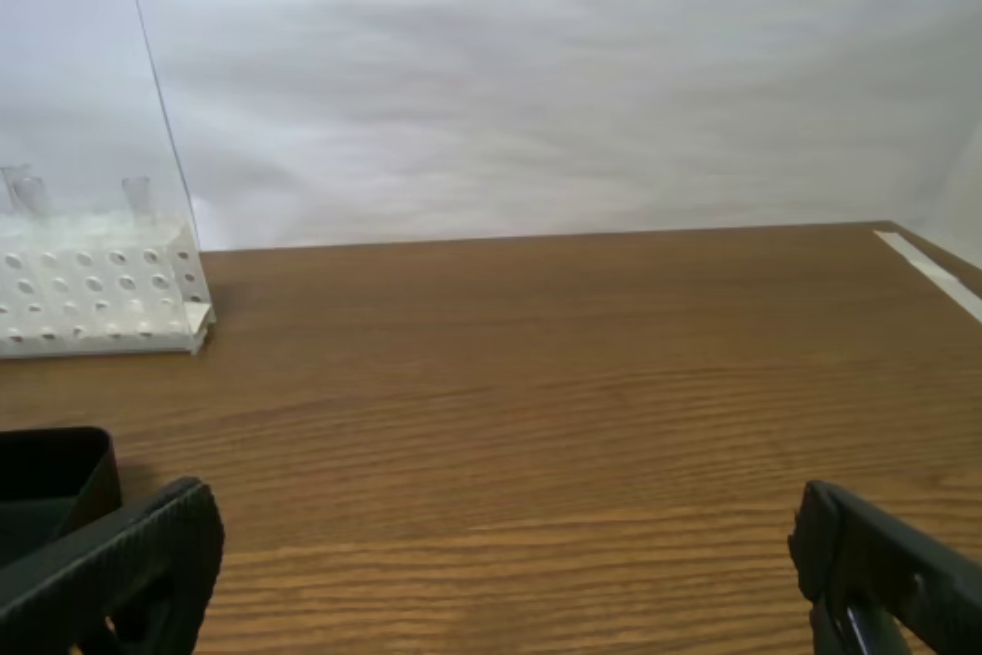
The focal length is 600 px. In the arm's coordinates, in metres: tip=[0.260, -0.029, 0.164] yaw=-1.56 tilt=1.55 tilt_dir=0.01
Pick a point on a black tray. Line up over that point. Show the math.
Black tray: at (20, 484)
Spot straight below the gripper: below the image
Offset right in the image ~ -0.260 m
Offset up in the image ~ 0.160 m
Image right, in the arm's axes = (cos(yaw), sin(yaw)) = (cos(-1.56), sin(-1.56)) = (0.011, -1.000)
Image up, in the arm's axes = (-sin(yaw), cos(yaw)) = (1.000, 0.011)
Move = offset right * image right + offset up * image up = -0.260 * (0.011, -1.000) + 0.160 * (1.000, 0.011) = (0.157, 0.262) m
Target = tip + move = (0.260, -0.029) + (0.157, 0.262) = (0.417, 0.233) m
Length of the move = sqrt(0.157**2 + 0.262**2) = 0.305 m
Lined up before moving (within 0.02 m)? 0.305 >= 0.02, so no
